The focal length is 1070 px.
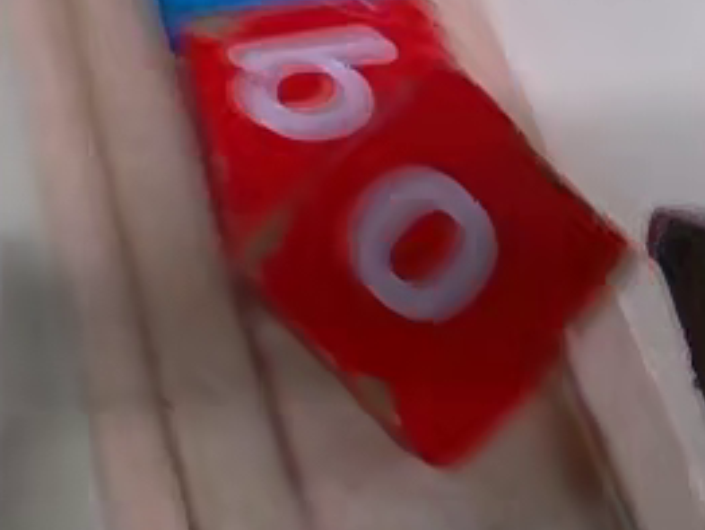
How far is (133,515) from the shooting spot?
0.106 metres

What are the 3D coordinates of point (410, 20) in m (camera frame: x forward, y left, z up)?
(0.130, -0.007, 0.030)

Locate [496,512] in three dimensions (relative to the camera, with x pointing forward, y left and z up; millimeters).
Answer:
(114, -14, -25)

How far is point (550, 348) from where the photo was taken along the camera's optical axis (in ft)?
0.365

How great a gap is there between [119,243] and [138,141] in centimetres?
1.3

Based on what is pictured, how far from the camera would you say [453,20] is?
0.455 feet

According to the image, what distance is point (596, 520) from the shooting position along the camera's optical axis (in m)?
0.117

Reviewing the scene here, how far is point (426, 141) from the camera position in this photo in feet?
0.361

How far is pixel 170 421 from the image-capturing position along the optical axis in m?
0.110

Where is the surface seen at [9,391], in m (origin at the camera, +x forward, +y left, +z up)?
(0.109, 0.036, -0.014)

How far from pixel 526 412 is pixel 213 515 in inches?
1.41

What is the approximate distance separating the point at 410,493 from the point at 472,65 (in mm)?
54

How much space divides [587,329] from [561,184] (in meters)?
0.020

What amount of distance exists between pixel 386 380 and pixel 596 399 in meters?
0.026

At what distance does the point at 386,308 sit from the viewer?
0.108 meters

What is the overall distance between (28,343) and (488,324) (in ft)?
0.158

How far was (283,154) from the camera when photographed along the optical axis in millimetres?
119

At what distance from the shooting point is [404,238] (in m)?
0.109
